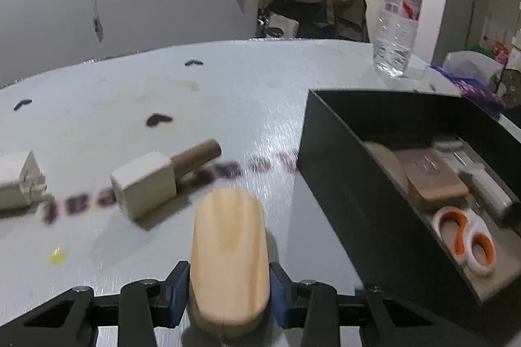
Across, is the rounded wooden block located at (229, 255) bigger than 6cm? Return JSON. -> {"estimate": false}
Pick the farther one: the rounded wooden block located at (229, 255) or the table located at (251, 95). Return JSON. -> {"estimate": "table"}
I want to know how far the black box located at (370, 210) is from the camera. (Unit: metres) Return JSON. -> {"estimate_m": 0.15}
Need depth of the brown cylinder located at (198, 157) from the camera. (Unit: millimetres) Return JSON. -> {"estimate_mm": 216}
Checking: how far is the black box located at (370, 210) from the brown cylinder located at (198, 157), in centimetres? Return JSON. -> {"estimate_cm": 12}
